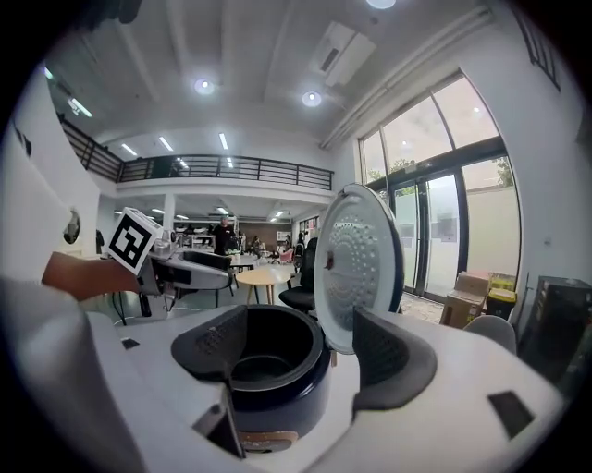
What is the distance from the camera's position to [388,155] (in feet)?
9.95

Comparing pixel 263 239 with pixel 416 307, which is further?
pixel 263 239

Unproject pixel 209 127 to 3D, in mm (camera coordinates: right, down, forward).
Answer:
(-3489, -4362, 3975)

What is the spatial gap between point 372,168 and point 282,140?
10.853 feet

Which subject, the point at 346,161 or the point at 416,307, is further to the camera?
the point at 346,161

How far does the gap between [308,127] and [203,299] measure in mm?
6424

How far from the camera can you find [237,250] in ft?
9.42

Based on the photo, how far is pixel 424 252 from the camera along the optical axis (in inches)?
90.47

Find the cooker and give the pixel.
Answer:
(267, 369)

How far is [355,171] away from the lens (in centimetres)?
393.0

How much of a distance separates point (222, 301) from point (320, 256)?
2647 mm

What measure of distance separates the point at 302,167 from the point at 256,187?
1836 millimetres

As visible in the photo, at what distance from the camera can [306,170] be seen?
15.664 feet

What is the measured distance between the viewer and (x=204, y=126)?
392.8 cm

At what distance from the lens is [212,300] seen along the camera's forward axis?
2.24 meters

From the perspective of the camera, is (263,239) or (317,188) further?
(263,239)

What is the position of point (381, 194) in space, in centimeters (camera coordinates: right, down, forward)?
(216.4, -121.9, 334.8)

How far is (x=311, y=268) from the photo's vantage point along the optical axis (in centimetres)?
195.9
